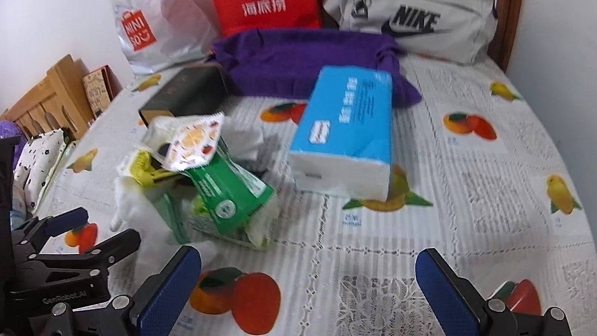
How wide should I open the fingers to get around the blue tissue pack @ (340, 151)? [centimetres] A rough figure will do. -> 8 centimetres
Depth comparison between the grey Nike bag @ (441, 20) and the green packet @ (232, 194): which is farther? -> The grey Nike bag
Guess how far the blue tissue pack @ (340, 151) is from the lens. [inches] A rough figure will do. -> 8 inches
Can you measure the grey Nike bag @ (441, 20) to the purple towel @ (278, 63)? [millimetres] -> 324 millimetres
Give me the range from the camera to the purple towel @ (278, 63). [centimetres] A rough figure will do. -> 43 centimetres
